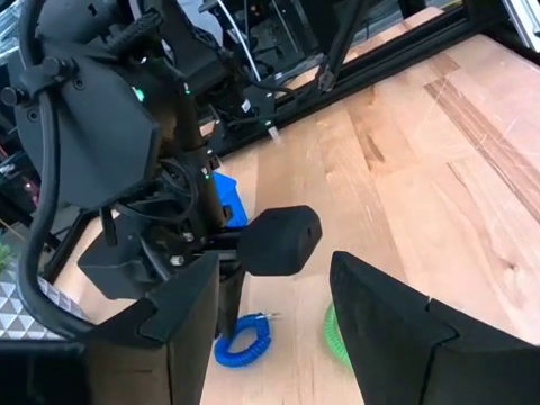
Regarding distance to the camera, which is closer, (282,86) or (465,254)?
(465,254)

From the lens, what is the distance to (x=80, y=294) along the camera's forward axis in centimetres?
51.2

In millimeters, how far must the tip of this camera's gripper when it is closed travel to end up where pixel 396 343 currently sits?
44

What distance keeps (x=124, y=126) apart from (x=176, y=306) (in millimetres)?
122

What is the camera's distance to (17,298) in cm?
36.0

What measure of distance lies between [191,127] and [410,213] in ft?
0.675

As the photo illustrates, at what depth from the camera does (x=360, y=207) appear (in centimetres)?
36.5

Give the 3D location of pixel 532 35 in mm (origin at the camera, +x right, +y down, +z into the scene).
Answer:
(280, -179, 408)

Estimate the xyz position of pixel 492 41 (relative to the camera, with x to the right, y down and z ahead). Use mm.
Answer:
(276, -201, 472)

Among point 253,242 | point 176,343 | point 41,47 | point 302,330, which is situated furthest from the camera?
point 302,330

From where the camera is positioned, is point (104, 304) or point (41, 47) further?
point (104, 304)

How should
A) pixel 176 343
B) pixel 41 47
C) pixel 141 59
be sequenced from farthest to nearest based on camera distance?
pixel 141 59
pixel 41 47
pixel 176 343

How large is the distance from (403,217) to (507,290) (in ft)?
0.341

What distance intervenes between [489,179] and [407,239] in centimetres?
8.4

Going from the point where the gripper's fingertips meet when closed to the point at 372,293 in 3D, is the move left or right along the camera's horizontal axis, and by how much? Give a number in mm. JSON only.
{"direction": "right", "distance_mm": 20}

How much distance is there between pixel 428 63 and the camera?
1.669 feet

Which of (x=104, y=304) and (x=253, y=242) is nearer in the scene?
(x=253, y=242)

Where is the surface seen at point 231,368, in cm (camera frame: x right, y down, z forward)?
(-3.3, 13.8, 29.8)

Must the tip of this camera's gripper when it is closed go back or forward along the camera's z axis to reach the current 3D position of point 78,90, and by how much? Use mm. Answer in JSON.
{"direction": "forward", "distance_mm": 53}

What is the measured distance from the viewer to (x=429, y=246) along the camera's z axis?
29.4 centimetres

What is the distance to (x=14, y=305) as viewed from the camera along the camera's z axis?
355 millimetres

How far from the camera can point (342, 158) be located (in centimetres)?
44.3

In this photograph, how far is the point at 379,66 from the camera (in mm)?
537

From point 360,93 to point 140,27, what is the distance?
41.0 centimetres

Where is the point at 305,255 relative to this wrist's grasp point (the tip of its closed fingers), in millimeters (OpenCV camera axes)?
(20, 14, 126)

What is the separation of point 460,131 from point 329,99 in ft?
0.739

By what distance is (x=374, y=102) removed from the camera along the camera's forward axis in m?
0.504
